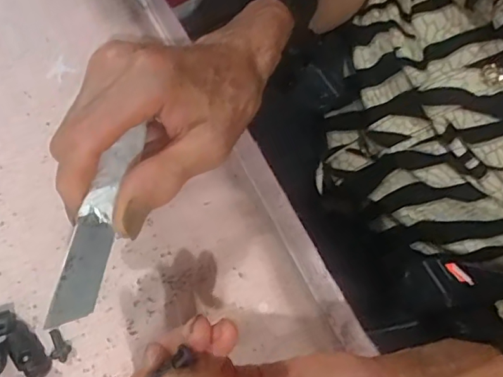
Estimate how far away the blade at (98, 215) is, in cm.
22.6
